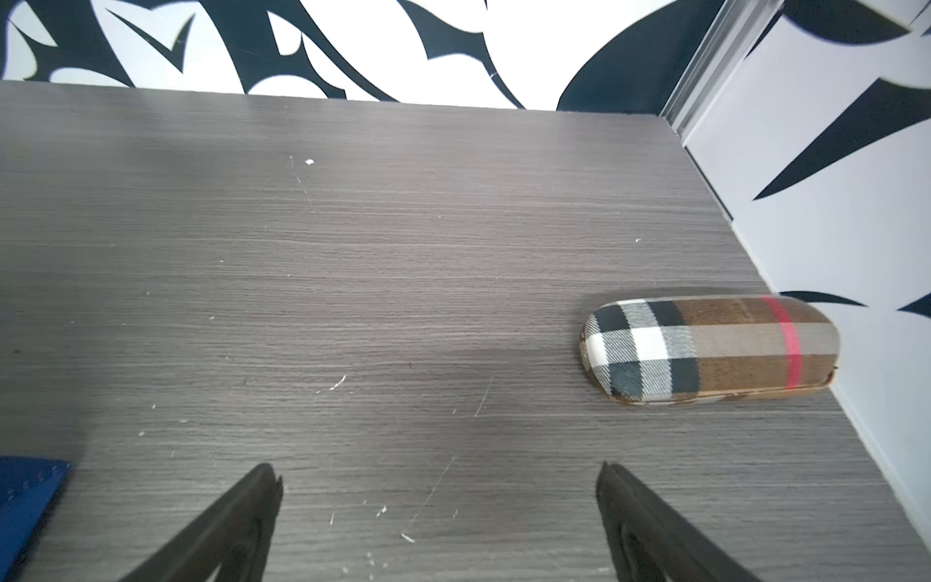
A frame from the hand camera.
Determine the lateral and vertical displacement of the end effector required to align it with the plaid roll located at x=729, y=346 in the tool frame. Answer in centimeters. right: 15.7 centimeters and down: 2.1 centimeters
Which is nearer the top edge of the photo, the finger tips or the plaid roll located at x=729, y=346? the plaid roll located at x=729, y=346
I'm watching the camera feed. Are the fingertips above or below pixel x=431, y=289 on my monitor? below
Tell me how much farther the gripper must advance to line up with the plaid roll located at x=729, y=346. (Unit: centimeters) 9.2 centimeters
